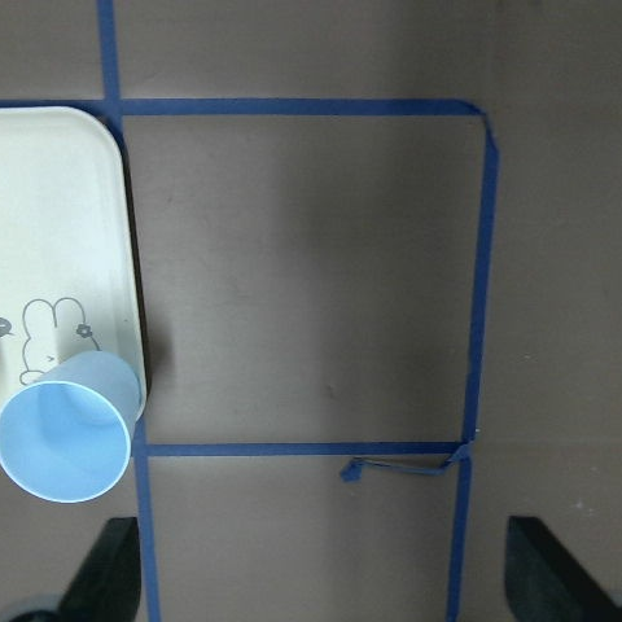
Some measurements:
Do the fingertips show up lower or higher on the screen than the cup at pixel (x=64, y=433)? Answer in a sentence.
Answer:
In the camera image, the fingertips appear lower than the cup at pixel (x=64, y=433).
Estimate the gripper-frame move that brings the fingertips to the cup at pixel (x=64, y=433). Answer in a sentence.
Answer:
Measured from the fingertips in the gripper's frame, the cup at pixel (x=64, y=433) lies 16cm left, 5cm down and 23cm forward.
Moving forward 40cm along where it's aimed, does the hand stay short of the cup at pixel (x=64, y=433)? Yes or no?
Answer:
no
